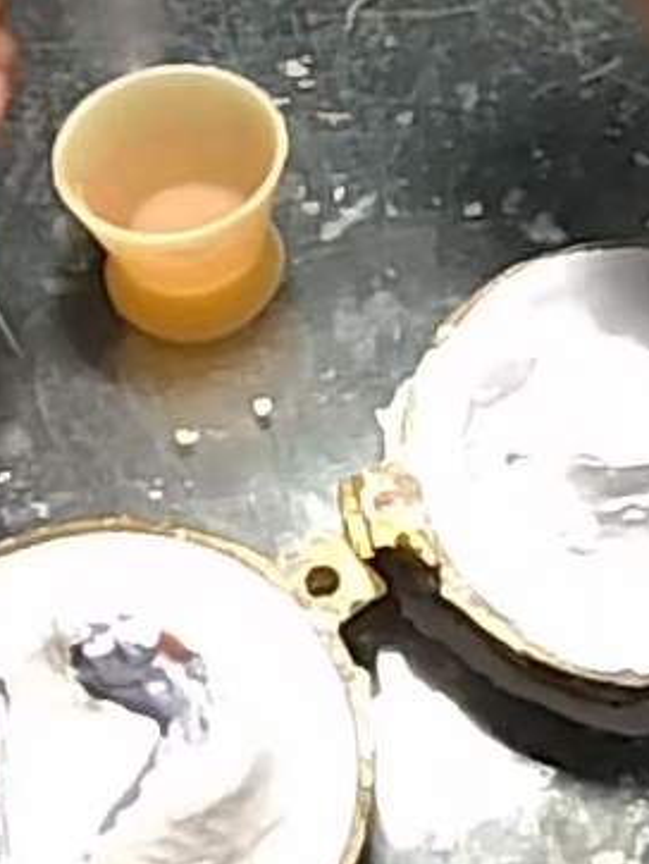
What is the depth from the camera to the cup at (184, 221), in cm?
35.7
